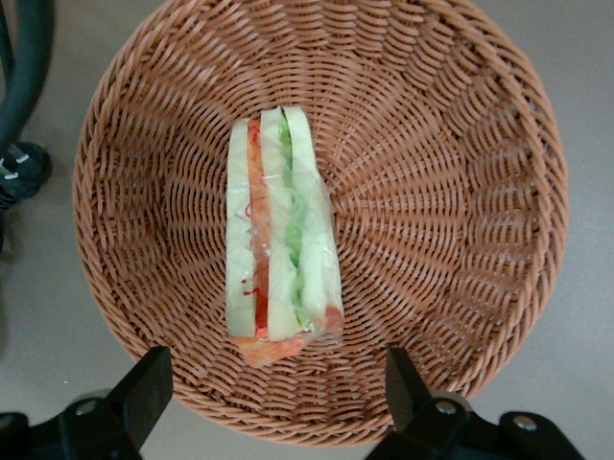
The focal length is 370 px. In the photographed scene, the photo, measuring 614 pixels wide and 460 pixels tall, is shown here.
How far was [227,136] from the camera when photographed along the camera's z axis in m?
0.26

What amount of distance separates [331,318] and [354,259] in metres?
0.10

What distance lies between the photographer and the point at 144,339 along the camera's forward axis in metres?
0.25

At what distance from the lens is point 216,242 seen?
27.0 cm

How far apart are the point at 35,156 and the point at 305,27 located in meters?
0.22

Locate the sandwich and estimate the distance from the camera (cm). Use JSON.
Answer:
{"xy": [278, 240], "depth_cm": 17.3}

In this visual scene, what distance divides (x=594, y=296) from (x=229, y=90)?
28.6cm

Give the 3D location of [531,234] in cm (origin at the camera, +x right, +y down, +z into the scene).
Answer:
(12.4, 0.0, 20.7)

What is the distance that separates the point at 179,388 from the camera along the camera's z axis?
0.801 ft

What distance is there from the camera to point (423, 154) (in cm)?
24.4

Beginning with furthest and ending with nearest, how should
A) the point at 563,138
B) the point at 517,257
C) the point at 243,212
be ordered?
the point at 563,138
the point at 517,257
the point at 243,212

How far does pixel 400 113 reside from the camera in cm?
24.4

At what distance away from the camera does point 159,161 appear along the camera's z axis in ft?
0.87

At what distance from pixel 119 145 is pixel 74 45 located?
10.6 centimetres

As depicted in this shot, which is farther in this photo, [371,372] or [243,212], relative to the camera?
[371,372]

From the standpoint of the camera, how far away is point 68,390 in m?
0.32

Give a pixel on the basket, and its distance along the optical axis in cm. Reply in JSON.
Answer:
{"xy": [460, 192], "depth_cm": 24.5}

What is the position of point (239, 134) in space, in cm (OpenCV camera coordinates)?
(-4.2, -6.0, 22.2)

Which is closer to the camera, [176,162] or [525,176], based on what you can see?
[525,176]
